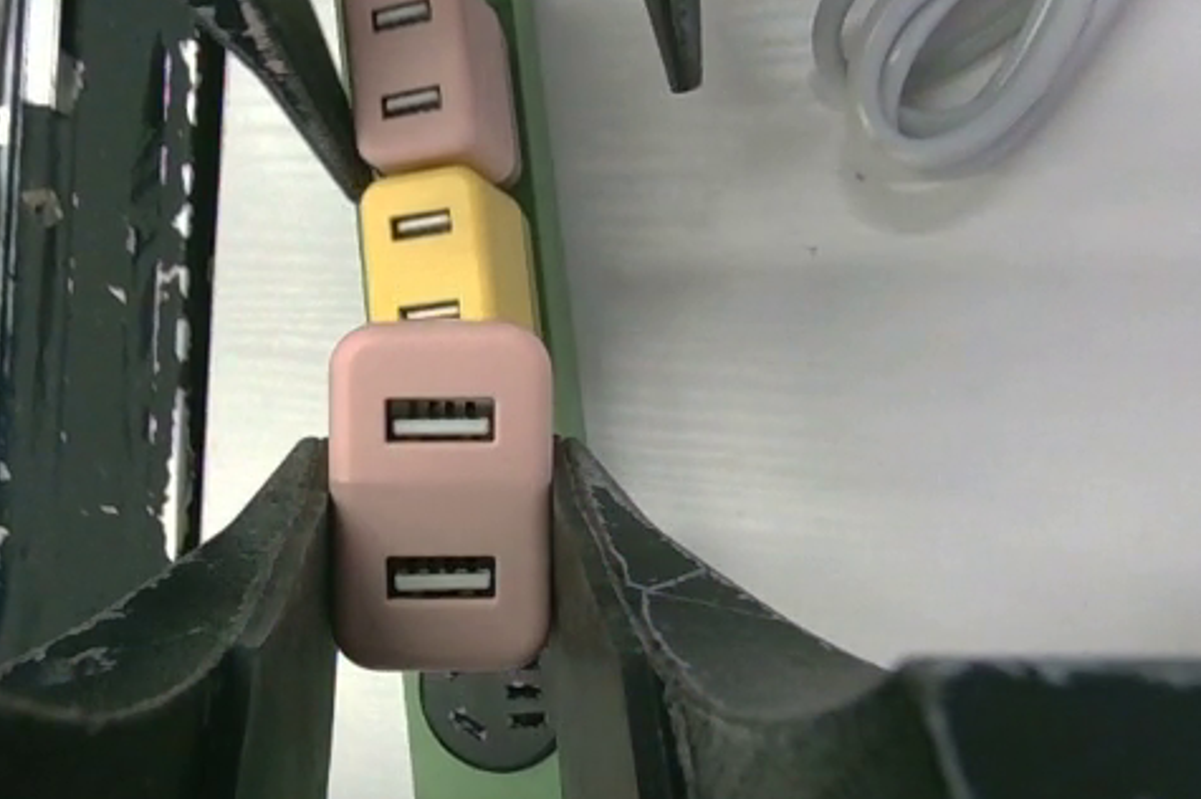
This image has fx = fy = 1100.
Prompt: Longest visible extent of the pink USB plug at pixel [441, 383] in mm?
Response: 39

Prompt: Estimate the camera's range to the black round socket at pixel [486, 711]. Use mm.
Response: 249

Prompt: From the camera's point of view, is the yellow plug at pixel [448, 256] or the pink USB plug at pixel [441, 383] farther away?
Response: yellow plug

